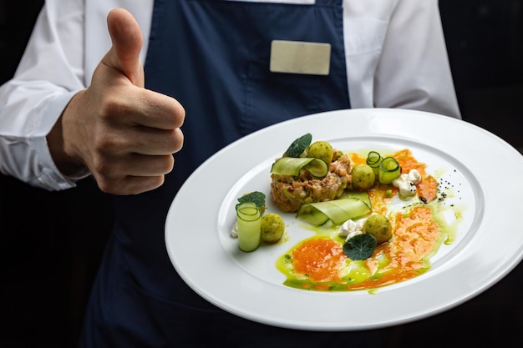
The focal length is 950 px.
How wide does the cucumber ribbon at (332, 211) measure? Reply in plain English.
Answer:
21 mm, roughly.
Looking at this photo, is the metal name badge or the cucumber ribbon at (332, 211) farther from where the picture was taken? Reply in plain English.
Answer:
the metal name badge
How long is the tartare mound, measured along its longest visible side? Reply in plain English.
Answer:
About 73 mm.
